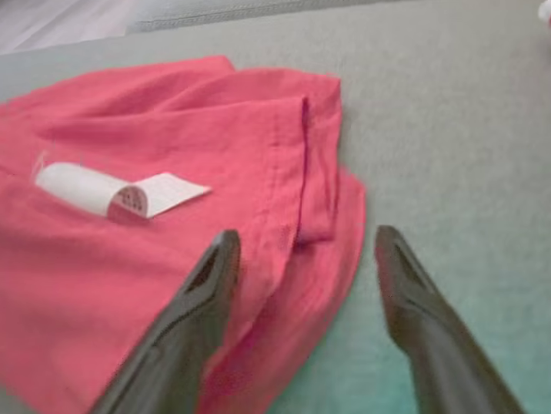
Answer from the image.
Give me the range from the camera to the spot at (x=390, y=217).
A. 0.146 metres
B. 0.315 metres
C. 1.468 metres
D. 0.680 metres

A

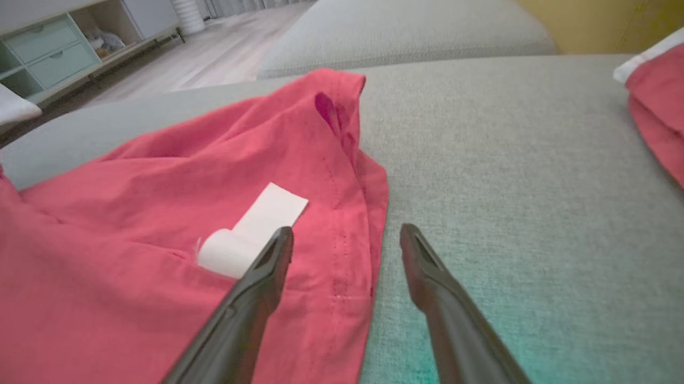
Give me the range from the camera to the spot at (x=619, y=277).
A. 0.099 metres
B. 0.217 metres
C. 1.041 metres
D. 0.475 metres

A

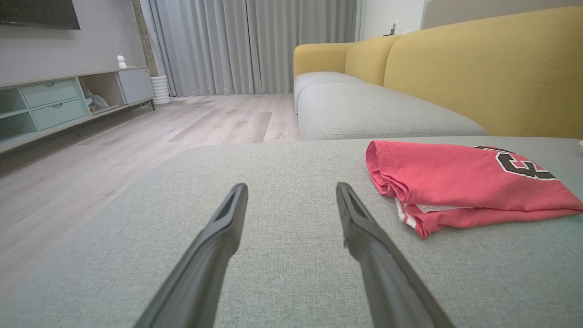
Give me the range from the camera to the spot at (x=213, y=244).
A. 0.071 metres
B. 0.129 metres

A

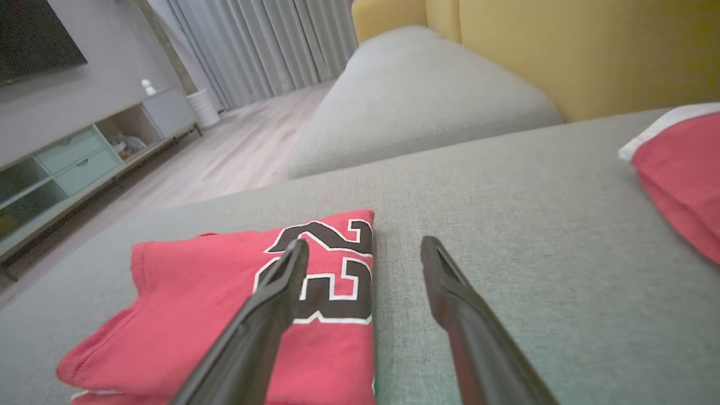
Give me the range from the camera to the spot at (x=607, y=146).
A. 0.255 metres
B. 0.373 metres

A

